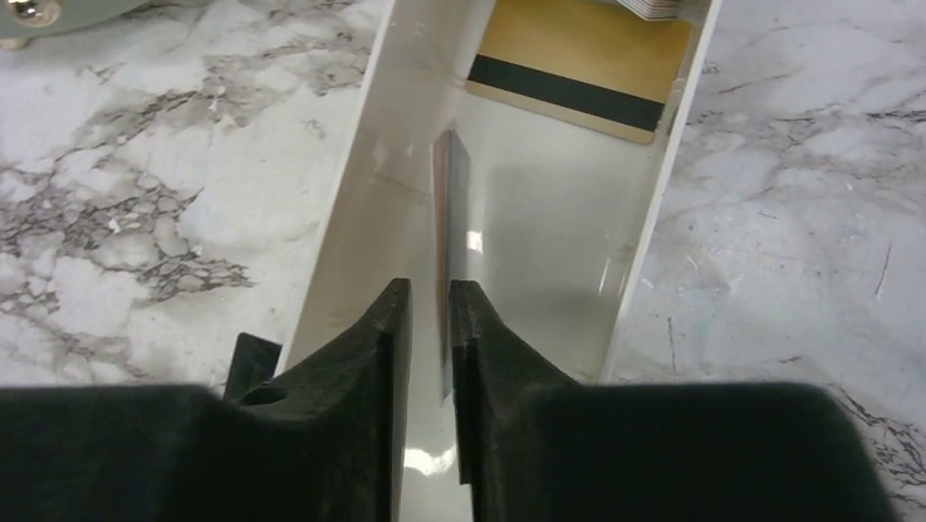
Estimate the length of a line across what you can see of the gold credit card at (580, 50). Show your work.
Actual size ≈ 5.3 cm
Edges: (561, 119), (594, 1)
Size in the image = √((594 - 561)² + (119 - 1)²) = 123 px
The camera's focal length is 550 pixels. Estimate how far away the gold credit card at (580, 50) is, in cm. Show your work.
Distance = focal length · actual size / size in the image = 550 · 5.3 / 123 = 23.7 cm
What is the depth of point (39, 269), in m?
0.303
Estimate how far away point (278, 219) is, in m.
0.270
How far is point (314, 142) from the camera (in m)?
0.268
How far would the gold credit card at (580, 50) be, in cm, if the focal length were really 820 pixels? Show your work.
Distance = focal length · actual size / size in the image = 820 · 5.3 / 123 = 35.3 cm
